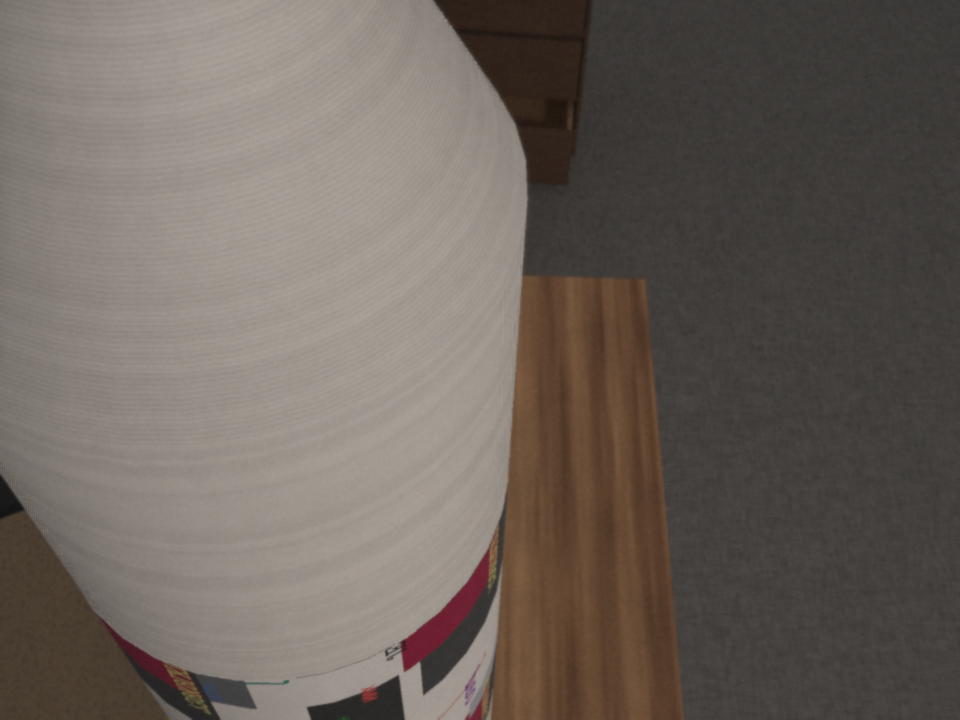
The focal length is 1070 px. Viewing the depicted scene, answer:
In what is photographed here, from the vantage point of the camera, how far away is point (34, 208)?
11.2cm

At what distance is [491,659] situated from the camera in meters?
0.264

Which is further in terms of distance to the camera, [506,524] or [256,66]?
[506,524]

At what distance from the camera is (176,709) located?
21.7cm

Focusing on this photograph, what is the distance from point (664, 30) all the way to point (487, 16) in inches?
22.39

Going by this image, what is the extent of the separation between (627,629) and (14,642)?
0.199m

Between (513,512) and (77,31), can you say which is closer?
(77,31)

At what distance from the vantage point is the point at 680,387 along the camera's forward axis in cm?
156.5

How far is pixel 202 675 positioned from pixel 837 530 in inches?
53.65

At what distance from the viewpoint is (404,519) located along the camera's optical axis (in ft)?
0.513

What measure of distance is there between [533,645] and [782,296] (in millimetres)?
1410

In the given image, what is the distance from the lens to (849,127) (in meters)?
1.905

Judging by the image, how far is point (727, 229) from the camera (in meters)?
1.753

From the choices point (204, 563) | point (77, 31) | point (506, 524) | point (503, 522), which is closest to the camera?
point (77, 31)

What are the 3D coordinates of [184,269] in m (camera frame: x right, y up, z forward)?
(-0.031, 0.010, 0.114)

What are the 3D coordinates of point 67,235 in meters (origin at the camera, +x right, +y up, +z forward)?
(-0.043, 0.013, 0.112)

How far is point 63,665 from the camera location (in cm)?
34.0

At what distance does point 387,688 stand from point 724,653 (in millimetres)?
1207

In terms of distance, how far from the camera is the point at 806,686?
1.304m

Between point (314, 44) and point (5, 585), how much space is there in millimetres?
302

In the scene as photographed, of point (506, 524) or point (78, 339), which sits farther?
point (506, 524)

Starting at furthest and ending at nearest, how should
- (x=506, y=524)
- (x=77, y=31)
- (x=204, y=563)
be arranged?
(x=506, y=524) → (x=204, y=563) → (x=77, y=31)

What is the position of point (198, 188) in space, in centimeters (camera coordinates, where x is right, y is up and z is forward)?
(-2.9, 1.8, 11.0)
